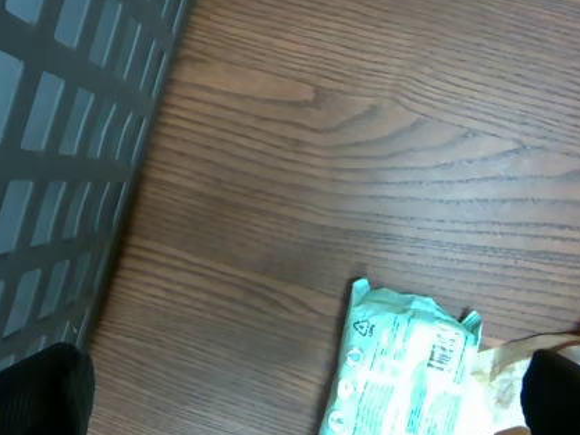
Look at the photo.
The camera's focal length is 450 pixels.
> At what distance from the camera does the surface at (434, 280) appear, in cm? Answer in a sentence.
Relative to the camera, the surface at (434, 280) sits at a depth of 28cm.
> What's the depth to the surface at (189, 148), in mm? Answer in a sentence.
The distance from the camera to the surface at (189, 148) is 288mm.
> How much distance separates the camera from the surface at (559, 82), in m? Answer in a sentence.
Seen from the camera, the surface at (559, 82) lies at a depth of 0.27m.
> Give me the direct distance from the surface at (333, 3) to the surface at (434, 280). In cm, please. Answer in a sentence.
A string stretched from the surface at (333, 3) to the surface at (434, 280) would measure 18cm.
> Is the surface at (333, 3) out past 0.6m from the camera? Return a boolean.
false
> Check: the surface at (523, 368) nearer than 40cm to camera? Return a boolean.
true
